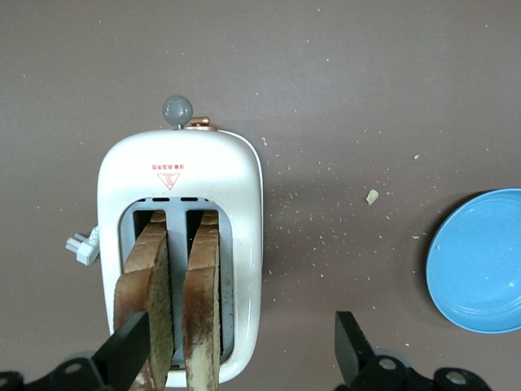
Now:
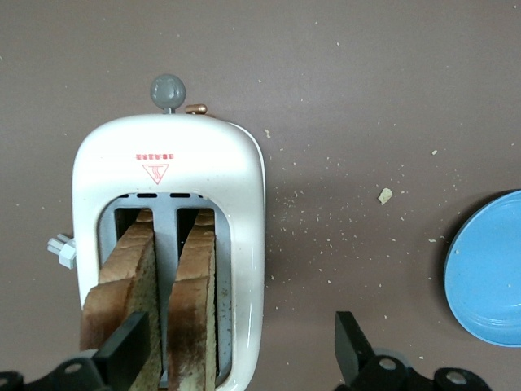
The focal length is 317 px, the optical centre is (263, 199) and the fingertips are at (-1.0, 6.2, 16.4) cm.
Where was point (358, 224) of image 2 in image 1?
[348, 222]
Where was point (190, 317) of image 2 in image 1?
[200, 298]
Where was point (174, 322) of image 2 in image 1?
[188, 302]
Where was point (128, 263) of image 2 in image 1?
[147, 256]
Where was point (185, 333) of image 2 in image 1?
[197, 310]
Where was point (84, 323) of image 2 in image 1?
[116, 303]
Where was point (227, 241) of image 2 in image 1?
[229, 238]
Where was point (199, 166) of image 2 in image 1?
[205, 174]
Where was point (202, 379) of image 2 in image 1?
[210, 347]
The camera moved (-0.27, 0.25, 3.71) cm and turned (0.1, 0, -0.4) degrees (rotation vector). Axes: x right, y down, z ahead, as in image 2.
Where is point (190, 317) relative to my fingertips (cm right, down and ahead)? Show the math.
Match in image 1: (200, 298)
Lens distortion: small
With the camera's turn undone = (200, 298) rotated by (-0.1, 0, 0.4) degrees = (199, 298)
Shift in y = 298 - 317 = -19 px
Pixels from centre = 298 - 199 = 99 px
Depth = (focal length * move down - pixels from centre * move ahead) / shift = (317 * 0.25 - 99 * 3.71) / (-19) = (79.25 - 367.29) / (-19) = -288.04 / (-19) = 15.2 cm
Right of the camera = (x - centre x) * depth / focal length = (190 - 263) * 15.2 / 317 = -3.5 cm
Down from the camera = (y - centre y) * depth / focal length = (317 - 199) * 15.2 / 317 = 5.7 cm
Offset = (right, down, depth) - fingertips = (-3.5, 5.7, 15.2) - (-1.0, 6.2, 16.4) = (-2.5, -0.5, -1.2) cm
Between the fingers? maybe
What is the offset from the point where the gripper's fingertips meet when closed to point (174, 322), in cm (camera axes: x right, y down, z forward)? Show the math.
Match in image 1: (188, 302)
Lens distortion: small
With the camera's turn undone = (188, 302) rotated by (-0.1, 0, 0.4) degrees = (187, 302)
Shift in y = 302 - 322 = -20 px
Pixels from centre = 302 - 199 = 103 px
Depth = (focal length * move down - pixels from centre * move ahead) / shift = (317 * 0.25 - 103 * 3.71) / (-20) = (79.25 - 382.13) / (-20) = -302.88 / (-20) = 15.1 cm
Right of the camera = (x - centre x) * depth / focal length = (174 - 263) * 15.1 / 317 = -4.2 cm
Down from the camera = (y - centre y) * depth / focal length = (322 - 199) * 15.1 / 317 = 5.9 cm
Offset = (right, down, depth) - fingertips = (-4.2, 5.9, 15.1) - (-1.0, 6.2, 16.4) = (-3.2, -0.3, -1.3) cm
Between the fingers? maybe
